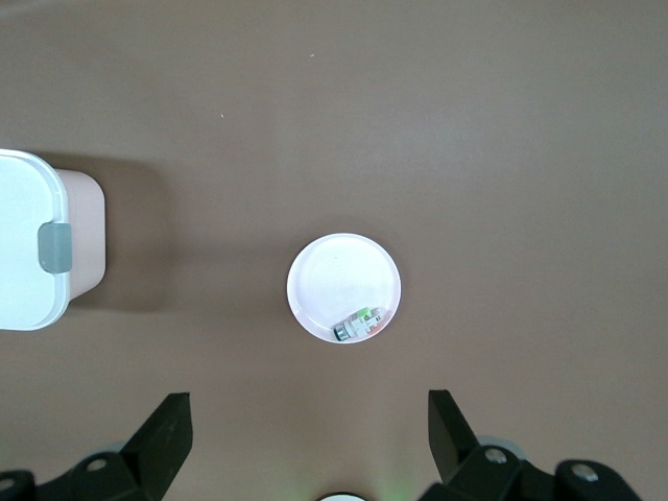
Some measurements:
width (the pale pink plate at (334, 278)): 7 in.
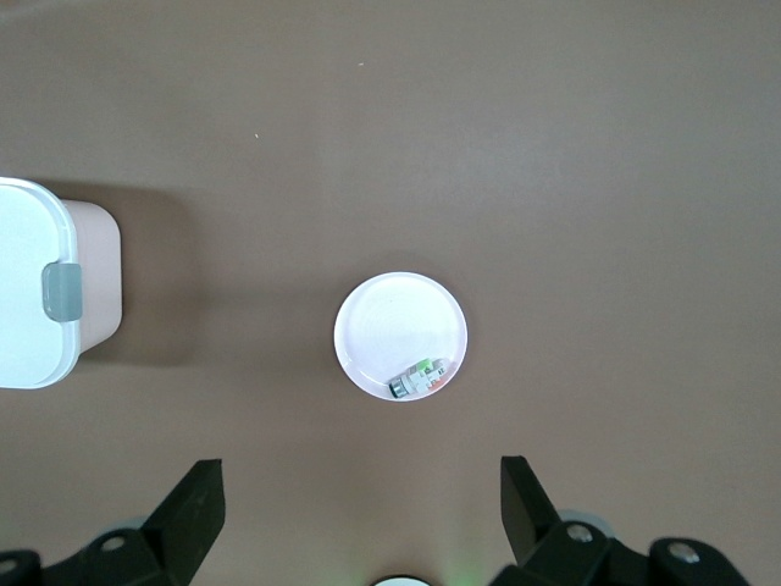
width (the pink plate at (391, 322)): 7 in.
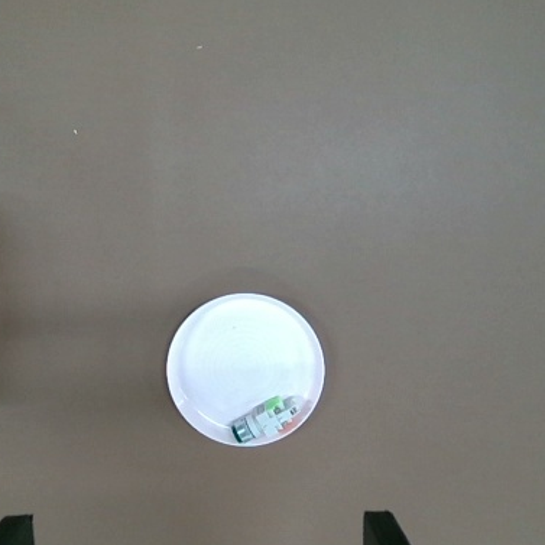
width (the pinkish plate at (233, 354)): 7 in.
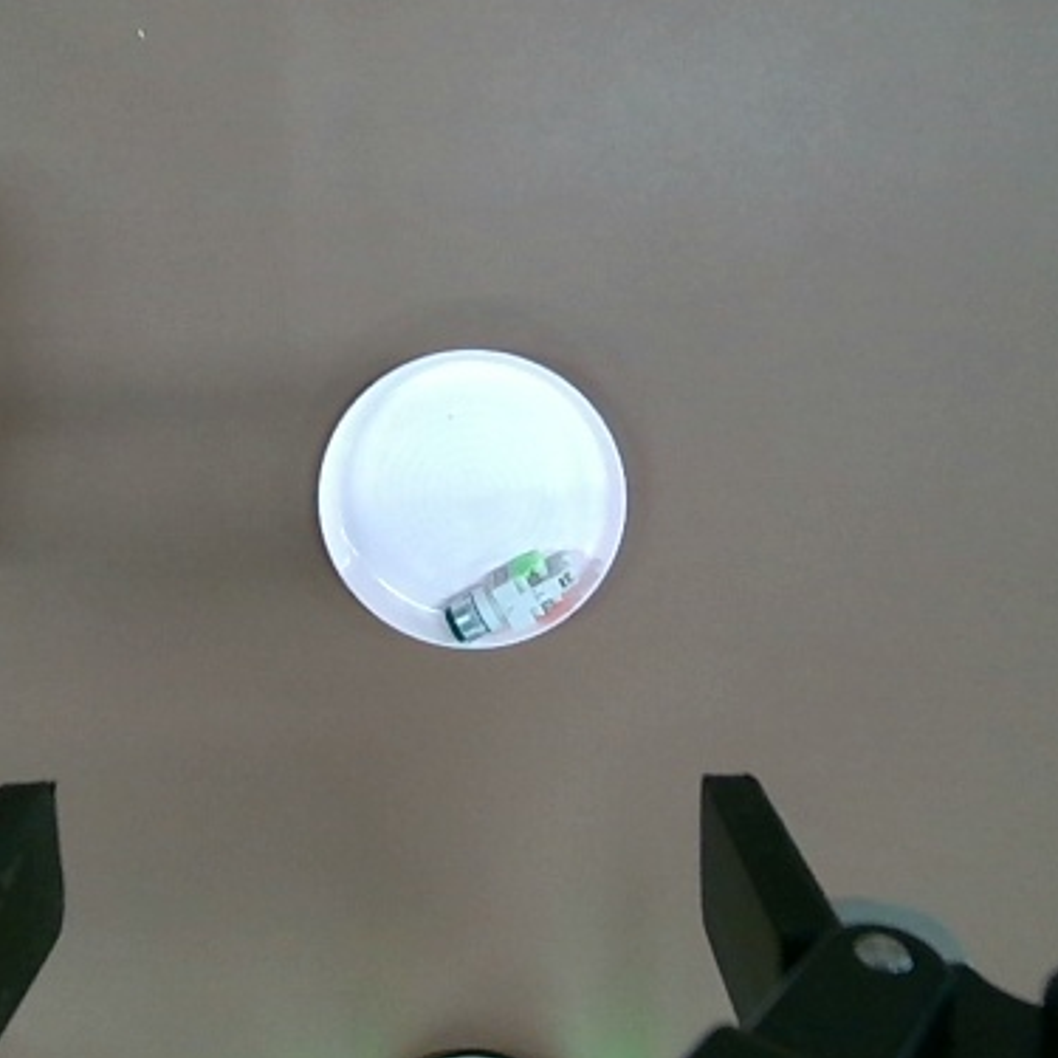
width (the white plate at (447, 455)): 7 in.
